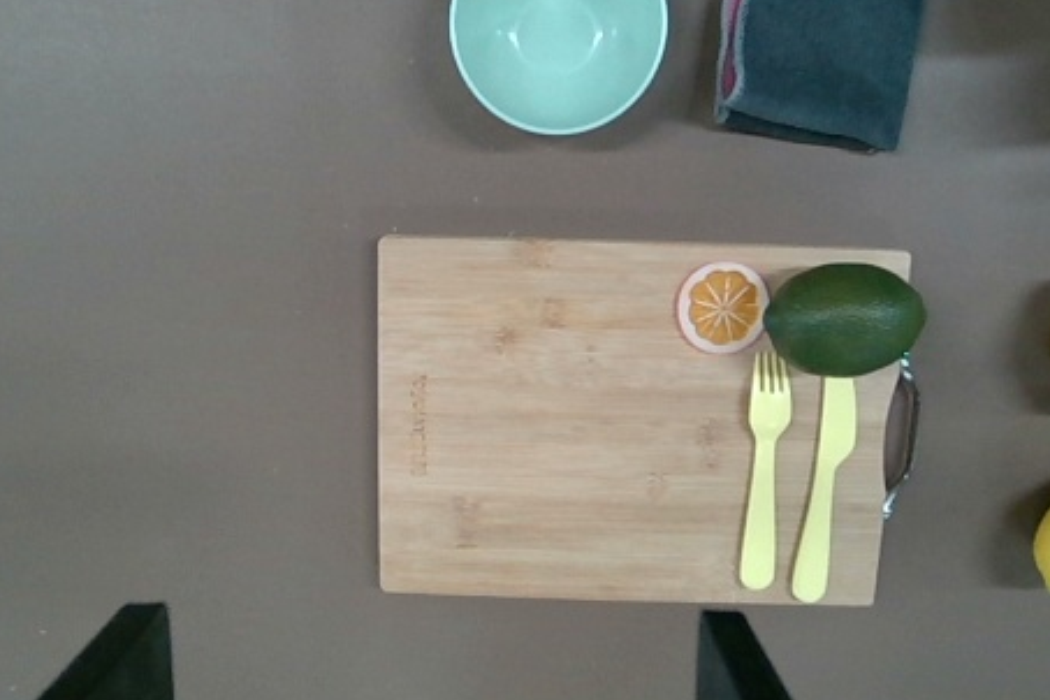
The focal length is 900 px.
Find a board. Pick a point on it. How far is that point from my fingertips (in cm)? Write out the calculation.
Where the fingertips would meet: pixel (442, 631), depth ≈ 16.4 cm
Board: pixel (543, 420), depth ≈ 57.4 cm
Ahead = object depth - fingertip depth = 57.4 - 16.4 = 41.0 cm
Right of the fingertips ≈ 3.7 cm
Down from the fingertips ≈ 1.4 cm
Distance = √(ahead² + right² + down²) = √(41.0² + 3.7² + 1.4²) = 41.2 cm
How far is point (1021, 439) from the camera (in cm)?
58.1
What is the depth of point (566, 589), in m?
0.60
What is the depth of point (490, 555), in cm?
59.3
